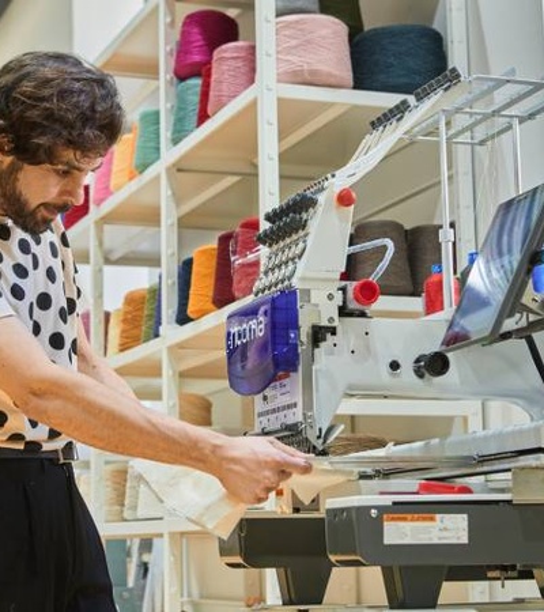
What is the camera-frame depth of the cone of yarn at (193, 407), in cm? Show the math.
Opposite edges: (195, 393), (195, 425)
Real size across the line of sight ≈ 9.1 cm
Size in pixels = 425 − 393 = 32 px
Focal length ≈ 1850 px
Distance = focal length × real size ÷ size in pixels = 1850 × 9.1 ÷ 32 = 526.1 cm
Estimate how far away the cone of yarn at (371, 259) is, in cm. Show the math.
Opposite edges: (382, 219), (382, 294)
Real size across the line of sight ≈ 16.3 cm
Size in pixels = 294 − 219 = 75 px
Distance = focal length × real size ÷ size in pixels = 1850 × 16.3 ÷ 75 = 402.1 cm
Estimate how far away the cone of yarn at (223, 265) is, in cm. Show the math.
Opposite edges: (223, 232), (223, 307)
Real size across the line of sight ≈ 18.5 cm
Size in pixels = 307 − 232 = 75 px
Distance = focal length × real size ÷ size in pixels = 1850 × 18.5 ÷ 75 = 456.3 cm
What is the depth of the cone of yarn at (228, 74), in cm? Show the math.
Opposite edges: (224, 44), (218, 111)
Real size across the line of sight ≈ 16.5 cm
Size in pixels = √((224 − 218)² + (111 − 44)²) = 67 px
Distance = focal length × real size ÷ size in pixels = 1850 × 16.5 ÷ 67 = 455.6 cm
